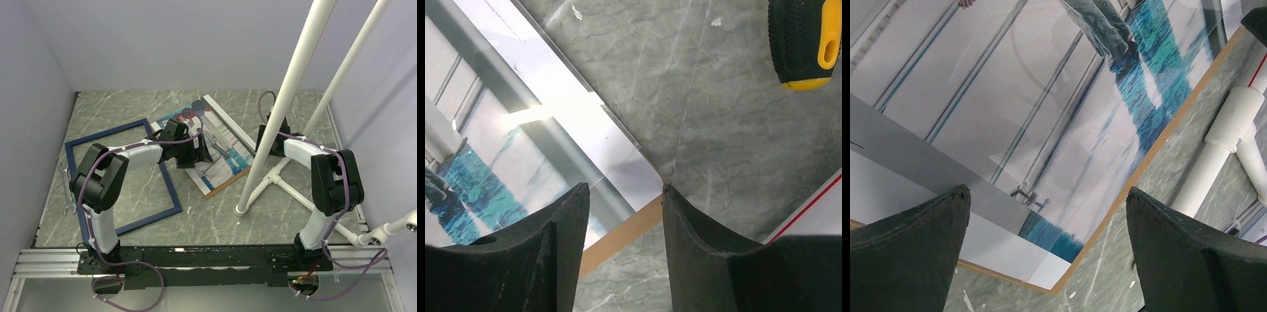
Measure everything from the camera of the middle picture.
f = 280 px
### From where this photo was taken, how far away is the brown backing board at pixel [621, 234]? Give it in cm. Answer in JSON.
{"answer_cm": 18.1}

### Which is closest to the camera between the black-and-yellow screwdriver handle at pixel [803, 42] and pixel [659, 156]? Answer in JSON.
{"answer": "black-and-yellow screwdriver handle at pixel [803, 42]"}

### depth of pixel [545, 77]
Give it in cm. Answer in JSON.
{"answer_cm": 16.7}

